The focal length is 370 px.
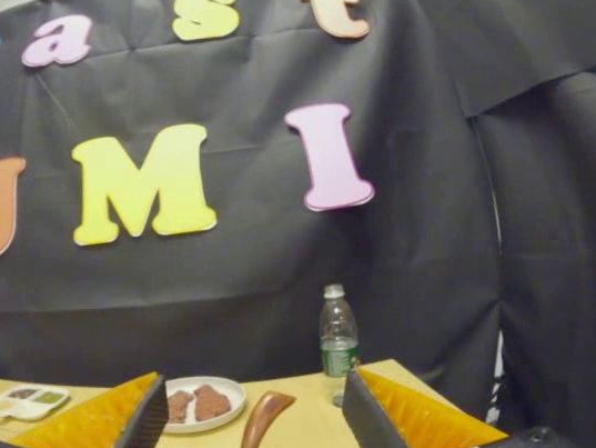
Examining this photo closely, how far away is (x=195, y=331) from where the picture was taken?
2.532 feet

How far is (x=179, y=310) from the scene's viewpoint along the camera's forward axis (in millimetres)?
770

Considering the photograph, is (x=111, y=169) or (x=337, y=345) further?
(x=111, y=169)

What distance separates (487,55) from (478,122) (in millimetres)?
230

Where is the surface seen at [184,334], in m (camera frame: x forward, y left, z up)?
(0.766, 0.260, -0.293)

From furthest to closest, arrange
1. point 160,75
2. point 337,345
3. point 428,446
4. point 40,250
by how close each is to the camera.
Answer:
point 160,75, point 40,250, point 337,345, point 428,446

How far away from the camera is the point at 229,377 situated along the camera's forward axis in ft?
2.53

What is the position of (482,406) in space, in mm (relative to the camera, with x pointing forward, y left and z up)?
(864, -600, -623)

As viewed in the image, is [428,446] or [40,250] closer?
[428,446]

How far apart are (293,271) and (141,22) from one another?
3.122ft

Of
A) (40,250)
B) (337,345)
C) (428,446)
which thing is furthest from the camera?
(40,250)

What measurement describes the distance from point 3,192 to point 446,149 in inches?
46.56

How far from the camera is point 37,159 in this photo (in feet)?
2.38

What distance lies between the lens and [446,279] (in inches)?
34.14

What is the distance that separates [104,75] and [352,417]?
104.7 centimetres

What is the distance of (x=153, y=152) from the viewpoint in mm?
825

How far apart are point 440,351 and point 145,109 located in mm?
1078

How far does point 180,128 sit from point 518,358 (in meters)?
1.16

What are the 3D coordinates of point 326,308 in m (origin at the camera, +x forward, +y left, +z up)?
(0.565, -0.049, -0.155)

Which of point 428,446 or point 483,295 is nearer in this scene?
point 428,446

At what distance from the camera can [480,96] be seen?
853 mm

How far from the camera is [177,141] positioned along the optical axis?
0.84 metres

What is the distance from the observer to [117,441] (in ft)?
0.26
